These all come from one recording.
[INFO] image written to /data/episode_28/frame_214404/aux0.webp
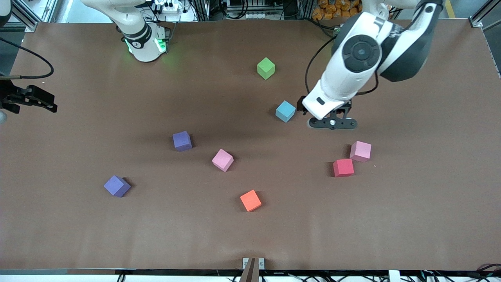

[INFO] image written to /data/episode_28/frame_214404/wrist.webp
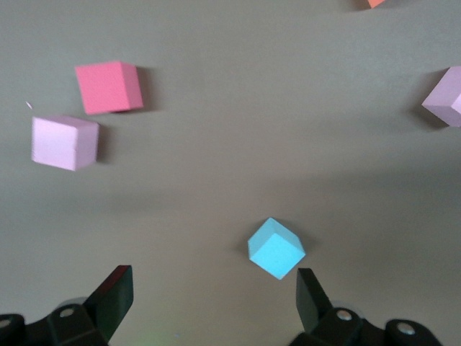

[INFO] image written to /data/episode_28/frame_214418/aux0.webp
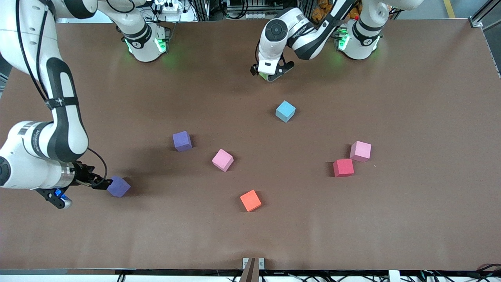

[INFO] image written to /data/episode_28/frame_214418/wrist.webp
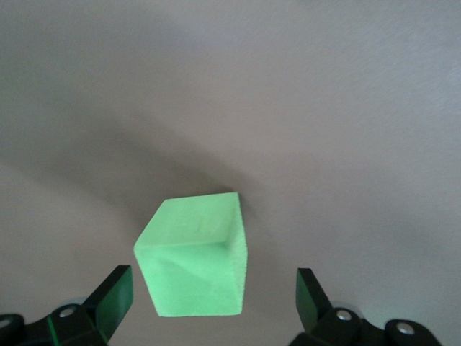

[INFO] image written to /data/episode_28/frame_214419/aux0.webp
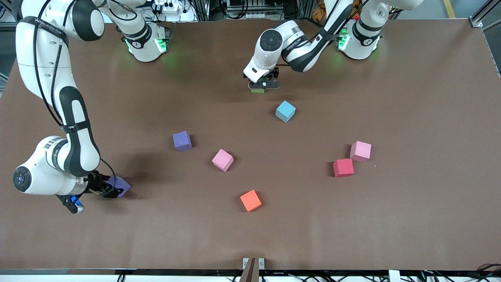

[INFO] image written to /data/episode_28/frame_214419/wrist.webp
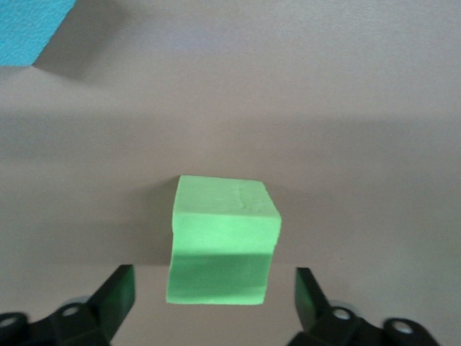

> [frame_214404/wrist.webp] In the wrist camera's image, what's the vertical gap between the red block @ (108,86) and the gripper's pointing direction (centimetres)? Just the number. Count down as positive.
-16.0
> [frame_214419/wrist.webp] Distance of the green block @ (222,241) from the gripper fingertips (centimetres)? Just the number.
4.4
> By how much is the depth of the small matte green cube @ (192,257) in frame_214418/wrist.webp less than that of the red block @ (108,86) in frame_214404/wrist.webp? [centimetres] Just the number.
20.5
